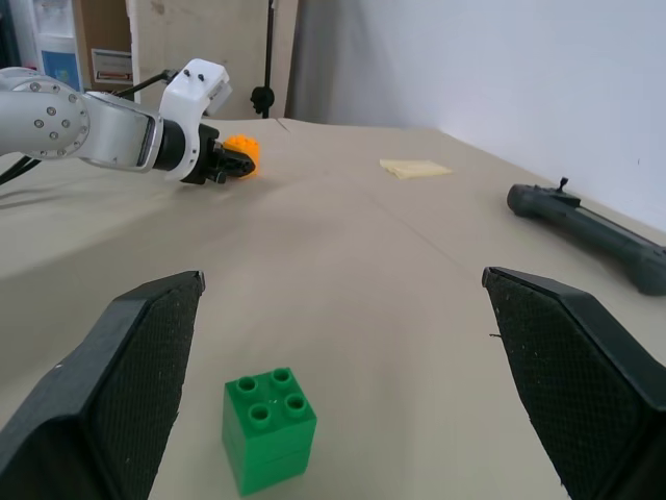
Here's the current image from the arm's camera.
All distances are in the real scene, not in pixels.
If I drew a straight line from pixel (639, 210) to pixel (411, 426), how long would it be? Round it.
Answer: 61 cm
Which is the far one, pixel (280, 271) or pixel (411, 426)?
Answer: pixel (280, 271)
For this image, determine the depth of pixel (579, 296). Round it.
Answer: 7 cm
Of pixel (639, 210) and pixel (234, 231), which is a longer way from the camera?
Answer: pixel (639, 210)
